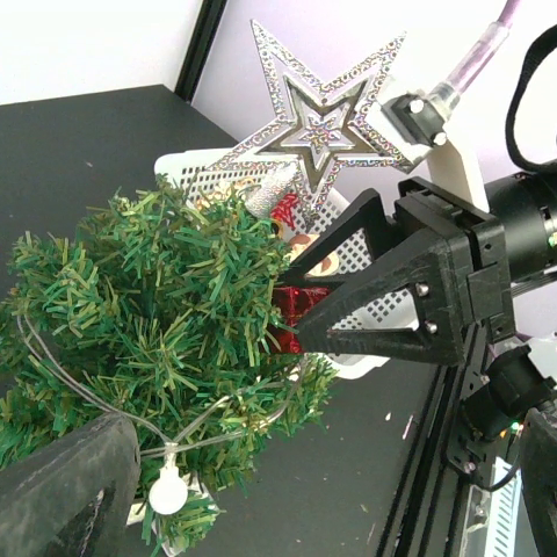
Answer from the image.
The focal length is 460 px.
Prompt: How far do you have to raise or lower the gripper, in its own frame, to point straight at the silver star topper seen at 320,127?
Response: up by 4.9 cm

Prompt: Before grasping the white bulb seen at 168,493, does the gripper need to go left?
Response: yes

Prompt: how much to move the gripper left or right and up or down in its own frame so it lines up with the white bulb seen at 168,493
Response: left by 6.8 cm / down by 8.9 cm

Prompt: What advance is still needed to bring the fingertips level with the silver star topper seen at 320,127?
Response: ~11.7 cm

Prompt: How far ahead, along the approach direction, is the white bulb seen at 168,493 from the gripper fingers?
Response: ~5.8 cm

